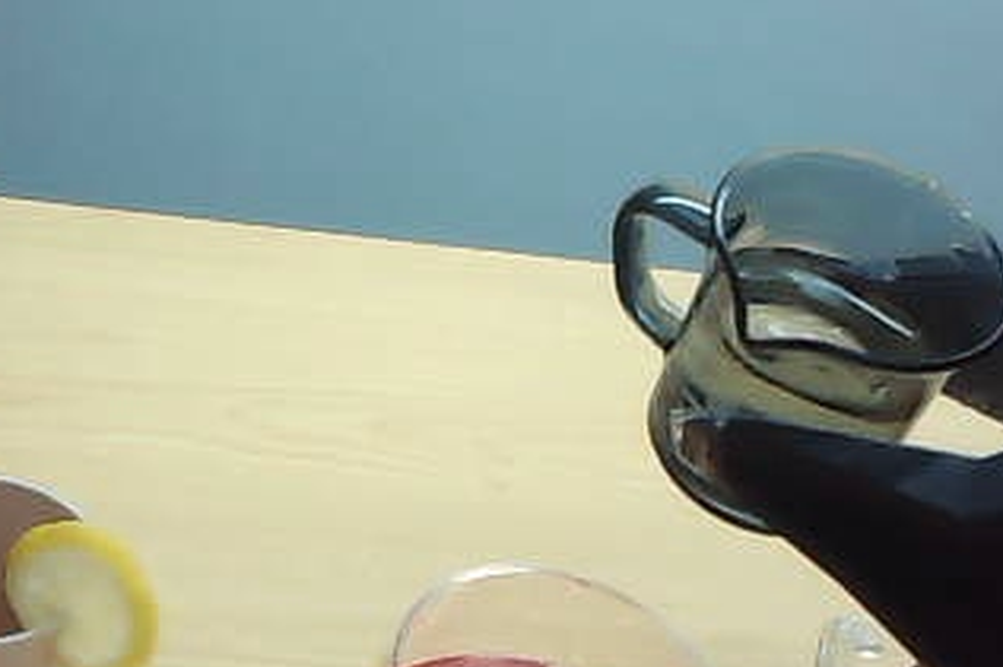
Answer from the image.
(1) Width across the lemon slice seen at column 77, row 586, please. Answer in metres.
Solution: Around 0.049 m across.
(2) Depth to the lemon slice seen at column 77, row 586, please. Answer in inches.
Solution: Roughly 15.5 in.
